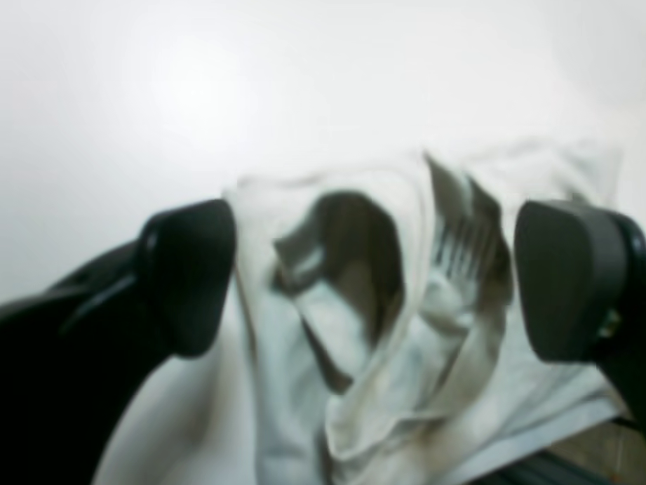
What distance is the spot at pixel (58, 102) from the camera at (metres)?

About 0.173 metres

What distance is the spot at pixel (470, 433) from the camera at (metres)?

About 0.189 metres

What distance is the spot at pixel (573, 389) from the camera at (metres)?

About 0.221 metres

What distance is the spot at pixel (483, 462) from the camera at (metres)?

About 0.213 metres

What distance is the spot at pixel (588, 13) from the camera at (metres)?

About 0.266 metres

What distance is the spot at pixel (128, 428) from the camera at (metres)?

About 0.167 metres

